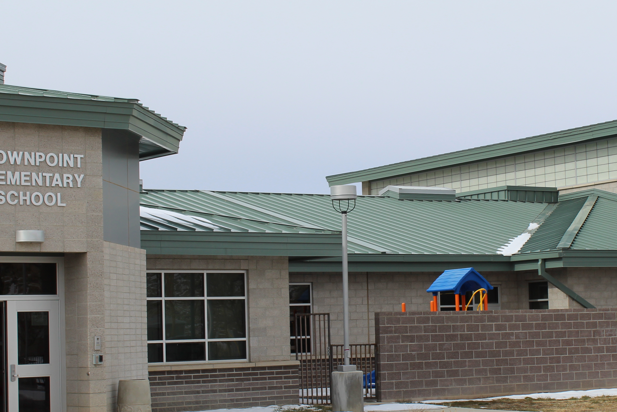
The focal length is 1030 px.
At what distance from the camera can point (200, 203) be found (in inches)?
1061

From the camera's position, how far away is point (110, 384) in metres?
17.6

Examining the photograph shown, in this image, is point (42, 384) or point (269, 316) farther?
point (269, 316)

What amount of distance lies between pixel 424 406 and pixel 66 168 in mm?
8886

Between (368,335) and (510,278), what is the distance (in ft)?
16.6

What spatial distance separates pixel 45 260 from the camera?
17.3 m

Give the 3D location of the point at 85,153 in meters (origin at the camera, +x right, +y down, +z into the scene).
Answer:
(-3.61, -0.85, 17.13)

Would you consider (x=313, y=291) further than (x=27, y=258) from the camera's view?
Yes

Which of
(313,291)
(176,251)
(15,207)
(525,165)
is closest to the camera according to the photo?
(15,207)

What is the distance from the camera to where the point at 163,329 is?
2050 cm

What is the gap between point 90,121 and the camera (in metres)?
17.0

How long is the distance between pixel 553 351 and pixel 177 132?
10.4 meters

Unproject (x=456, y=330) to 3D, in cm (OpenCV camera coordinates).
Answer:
(332, 279, 2297)

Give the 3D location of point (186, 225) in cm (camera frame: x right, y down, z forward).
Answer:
(-241, 40, 2071)

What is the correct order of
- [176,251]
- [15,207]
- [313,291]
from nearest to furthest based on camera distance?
[15,207] → [176,251] → [313,291]

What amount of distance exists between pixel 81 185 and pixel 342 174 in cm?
3676

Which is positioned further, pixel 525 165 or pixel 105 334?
pixel 525 165

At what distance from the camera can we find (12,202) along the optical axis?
16462 millimetres

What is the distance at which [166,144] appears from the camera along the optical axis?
1932 cm

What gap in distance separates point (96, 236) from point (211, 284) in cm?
420

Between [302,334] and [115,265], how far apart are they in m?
9.49

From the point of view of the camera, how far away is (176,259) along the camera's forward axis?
67.8ft

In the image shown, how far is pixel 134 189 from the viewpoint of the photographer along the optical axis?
1913 cm
